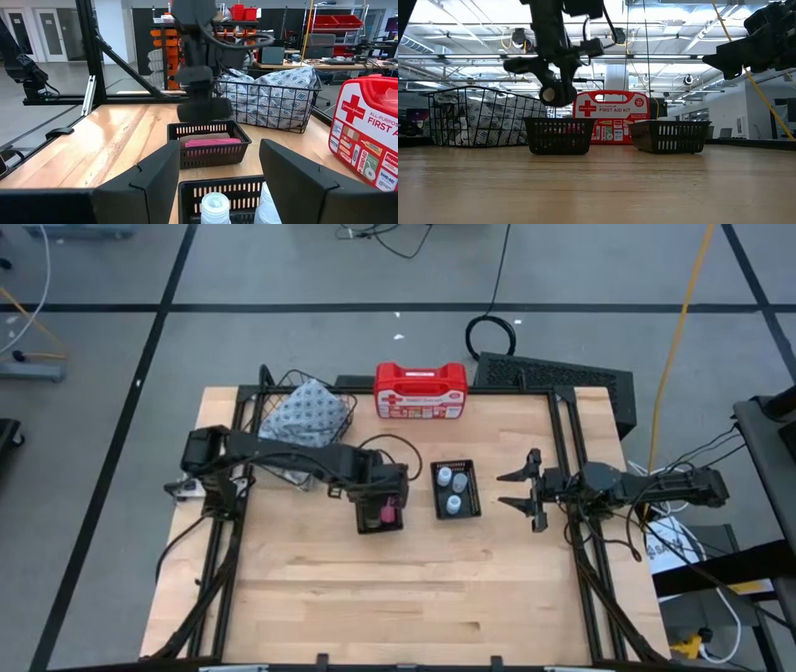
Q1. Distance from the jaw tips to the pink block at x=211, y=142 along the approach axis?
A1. 24.6 centimetres.

